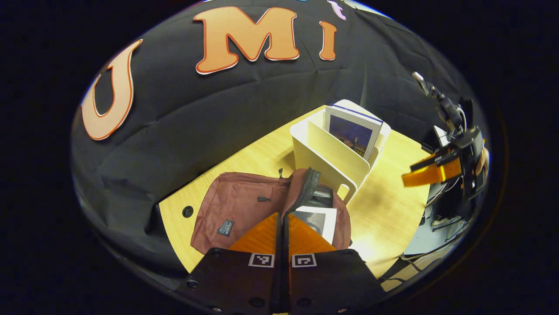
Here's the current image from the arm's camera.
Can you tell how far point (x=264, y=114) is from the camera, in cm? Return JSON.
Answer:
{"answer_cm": 51.9}
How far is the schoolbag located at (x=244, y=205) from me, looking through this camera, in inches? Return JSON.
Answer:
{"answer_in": 12.5}
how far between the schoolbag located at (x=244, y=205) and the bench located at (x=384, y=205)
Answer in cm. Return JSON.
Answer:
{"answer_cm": 42.2}
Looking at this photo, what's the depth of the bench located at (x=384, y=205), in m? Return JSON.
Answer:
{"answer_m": 0.330}
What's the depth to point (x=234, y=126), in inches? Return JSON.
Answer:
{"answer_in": 18.0}
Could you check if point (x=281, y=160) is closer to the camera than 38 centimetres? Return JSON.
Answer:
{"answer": false}
